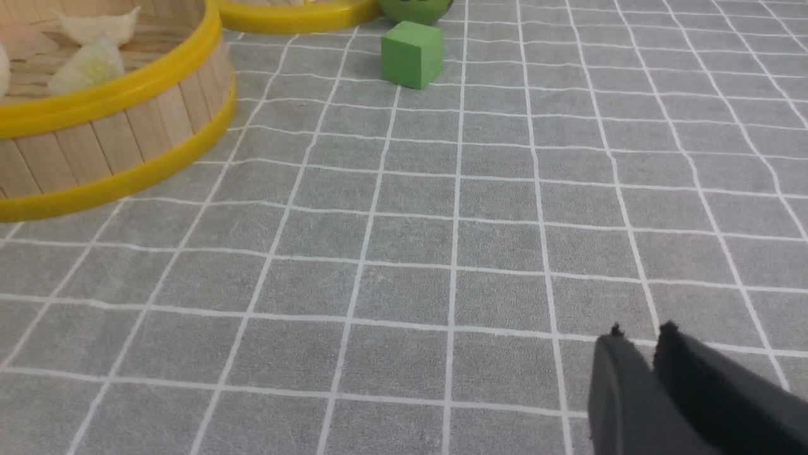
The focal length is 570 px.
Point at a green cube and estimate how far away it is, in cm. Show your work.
Location: (413, 53)
Endpoints: (381, 53), (442, 56)
Size in the image = sqrt((442 - 381)^2 + (56 - 53)^2) = 61 px
Actual size: about 4.8 cm
Distance = focal length * actual size / size in the image = 570 * 4.8 / 61 = 44.9 cm
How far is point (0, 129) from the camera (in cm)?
28.9
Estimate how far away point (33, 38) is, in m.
0.411
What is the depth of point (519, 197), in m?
0.348
